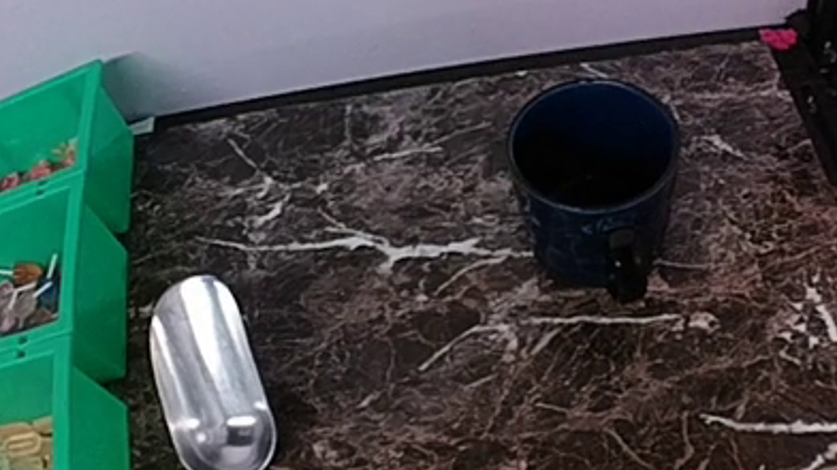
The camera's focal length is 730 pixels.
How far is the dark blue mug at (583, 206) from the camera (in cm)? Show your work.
Actual size ≈ 11.7 cm
Opposite edges: (570, 286), (604, 79)
Size in pixels = √((604 − 570)² + (286 − 79)²) = 210 px
Distance = focal length × actual size ÷ size in pixels = 730 × 11.7 ÷ 210 = 40.7 cm
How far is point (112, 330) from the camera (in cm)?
42.8
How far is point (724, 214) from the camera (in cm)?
42.1
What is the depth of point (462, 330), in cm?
40.9
